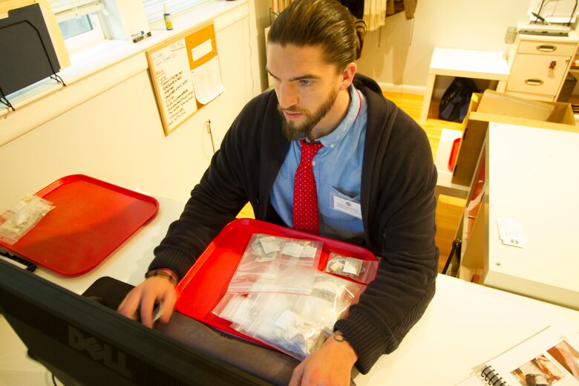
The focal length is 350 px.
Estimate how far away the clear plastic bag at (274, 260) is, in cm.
85.7
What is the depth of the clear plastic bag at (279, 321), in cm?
74.4
